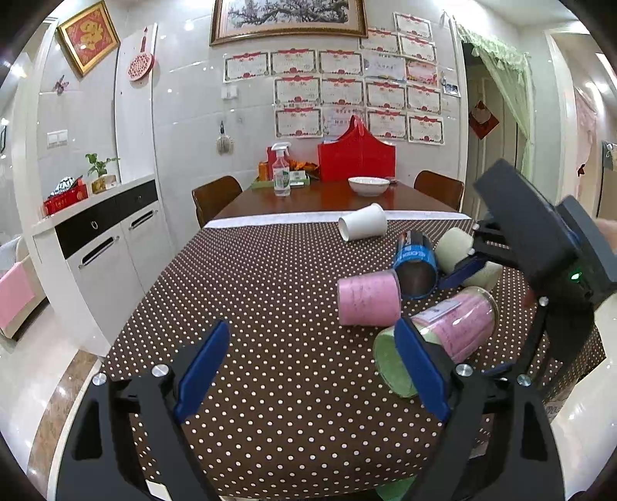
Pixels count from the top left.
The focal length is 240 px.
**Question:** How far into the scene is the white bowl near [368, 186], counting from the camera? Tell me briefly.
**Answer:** Depth: 33.5 inches.

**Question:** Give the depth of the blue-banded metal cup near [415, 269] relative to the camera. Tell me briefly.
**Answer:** Close to 12.0 inches.

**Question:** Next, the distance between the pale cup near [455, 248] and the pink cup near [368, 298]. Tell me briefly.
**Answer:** Estimated: 7.4 inches.

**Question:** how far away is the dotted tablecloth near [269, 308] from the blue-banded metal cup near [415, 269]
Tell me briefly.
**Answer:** Roughly 8.2 inches in a straight line.

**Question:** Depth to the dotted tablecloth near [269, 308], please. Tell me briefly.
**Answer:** I'd say 12.3 inches.

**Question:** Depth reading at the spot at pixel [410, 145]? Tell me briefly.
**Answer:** About 51.9 inches.

